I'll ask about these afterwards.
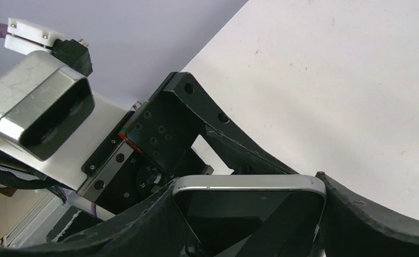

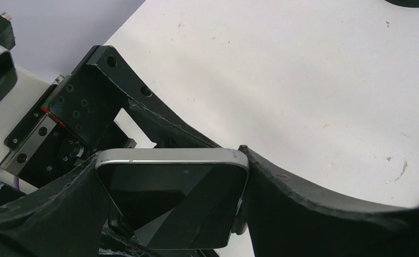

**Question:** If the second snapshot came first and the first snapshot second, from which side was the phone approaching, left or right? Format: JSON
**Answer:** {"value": "left"}

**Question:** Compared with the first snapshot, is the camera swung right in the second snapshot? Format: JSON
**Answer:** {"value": "yes"}

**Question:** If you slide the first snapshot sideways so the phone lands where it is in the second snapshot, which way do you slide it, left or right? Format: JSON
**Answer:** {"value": "left"}

